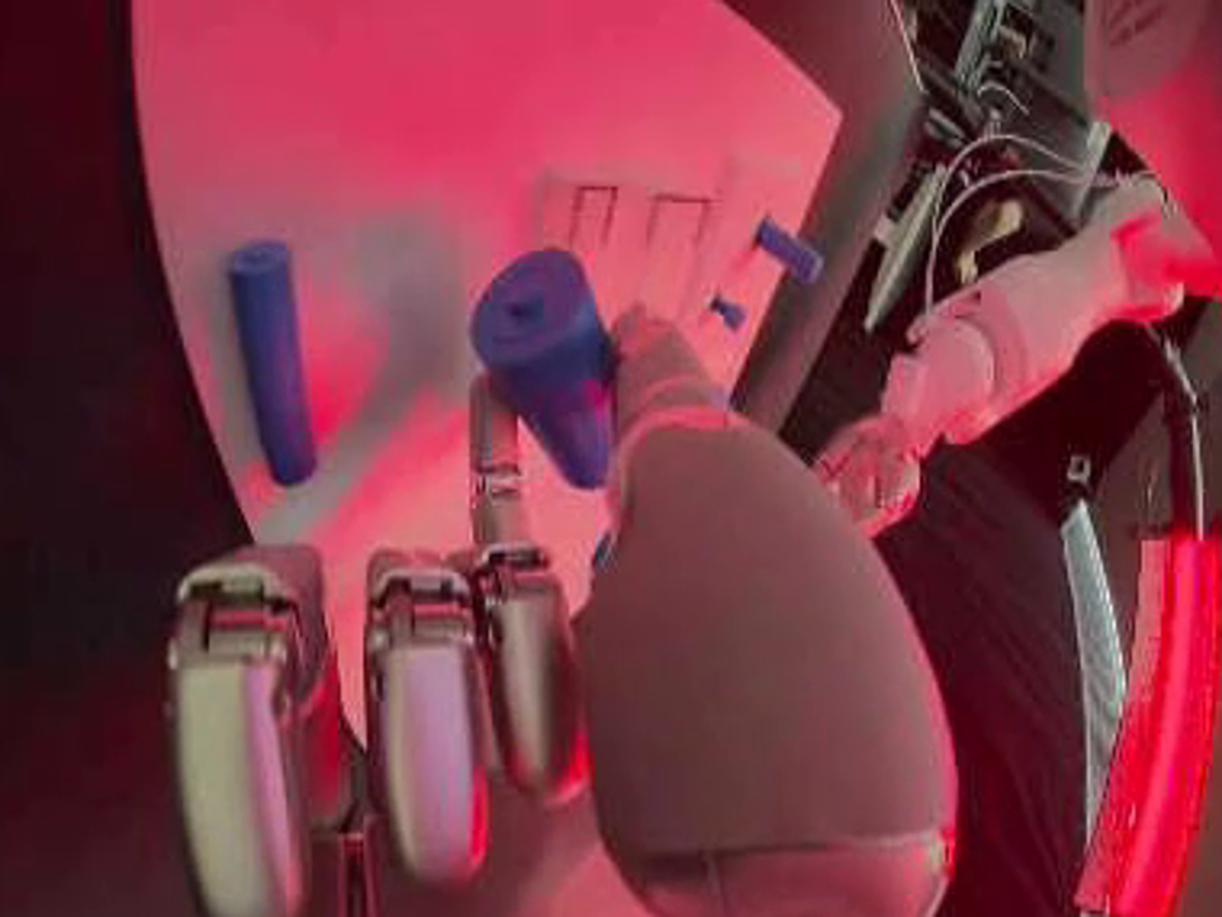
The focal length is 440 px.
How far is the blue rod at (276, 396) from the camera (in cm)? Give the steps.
Real size ≈ 4.9 cm
Endpoints: (256, 242), (288, 485)
Size in the image = √((288 − 256)² + (485 − 242)²) = 245 px
Depth = focal length × real size ÷ size in the image = 440 × 4.9 ÷ 245 = 8.8 cm
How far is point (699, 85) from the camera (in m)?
0.142
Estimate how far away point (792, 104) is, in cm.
19.6
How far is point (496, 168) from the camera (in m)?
0.111
